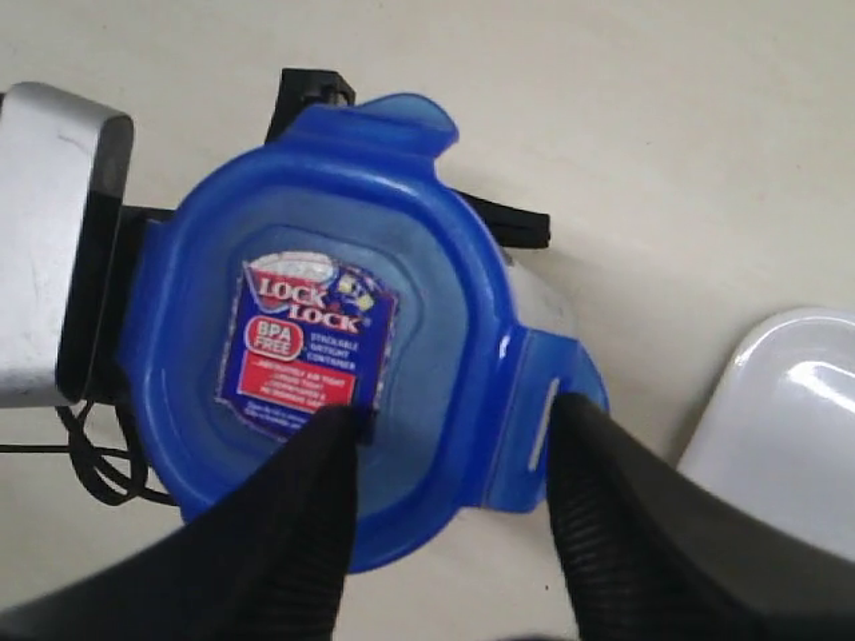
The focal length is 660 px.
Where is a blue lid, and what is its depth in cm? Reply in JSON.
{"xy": [322, 274], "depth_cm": 11.9}
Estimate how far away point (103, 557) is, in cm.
35.2
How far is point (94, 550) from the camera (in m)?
0.354
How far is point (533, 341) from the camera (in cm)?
11.0
